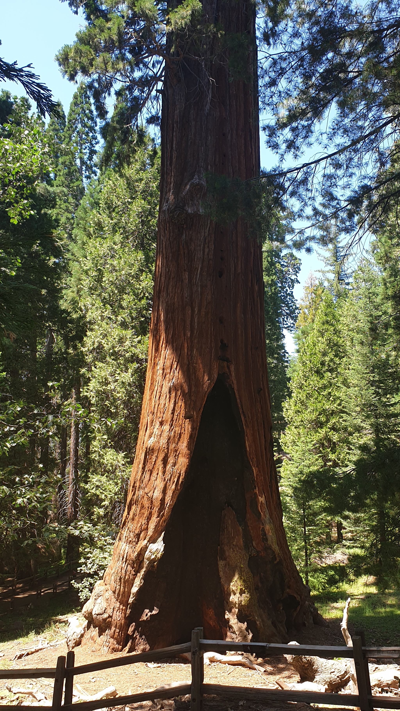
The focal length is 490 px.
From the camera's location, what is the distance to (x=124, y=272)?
13.8 m

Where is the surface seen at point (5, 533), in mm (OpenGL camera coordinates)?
(-4526, -4137, -11320)

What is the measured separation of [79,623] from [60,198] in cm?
2628

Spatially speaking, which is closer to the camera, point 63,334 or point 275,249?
point 275,249

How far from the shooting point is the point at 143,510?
6070 mm

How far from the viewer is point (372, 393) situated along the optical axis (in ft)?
50.4

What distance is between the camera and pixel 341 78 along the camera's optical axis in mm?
5742

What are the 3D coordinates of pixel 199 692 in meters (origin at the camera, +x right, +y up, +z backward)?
(-0.01, -2.87, -4.14)

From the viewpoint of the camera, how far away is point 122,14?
6.71 meters

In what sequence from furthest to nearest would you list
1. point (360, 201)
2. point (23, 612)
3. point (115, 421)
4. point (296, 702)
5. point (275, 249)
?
point (23, 612), point (115, 421), point (275, 249), point (360, 201), point (296, 702)

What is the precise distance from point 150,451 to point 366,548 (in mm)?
8726

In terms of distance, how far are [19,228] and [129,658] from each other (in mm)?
12265

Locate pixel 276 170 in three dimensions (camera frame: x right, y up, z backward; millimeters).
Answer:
(967, 2343, -6148)

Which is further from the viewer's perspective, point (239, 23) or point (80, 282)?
point (80, 282)

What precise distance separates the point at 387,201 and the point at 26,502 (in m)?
7.27

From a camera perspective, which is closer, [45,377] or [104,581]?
[104,581]

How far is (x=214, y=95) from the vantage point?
7375 mm

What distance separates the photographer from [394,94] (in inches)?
223

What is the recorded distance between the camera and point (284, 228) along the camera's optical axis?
21.3ft

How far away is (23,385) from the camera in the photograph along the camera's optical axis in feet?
47.4

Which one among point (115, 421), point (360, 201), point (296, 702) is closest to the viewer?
point (296, 702)

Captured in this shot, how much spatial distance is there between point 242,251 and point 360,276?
486 inches

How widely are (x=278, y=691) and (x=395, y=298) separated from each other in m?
7.69
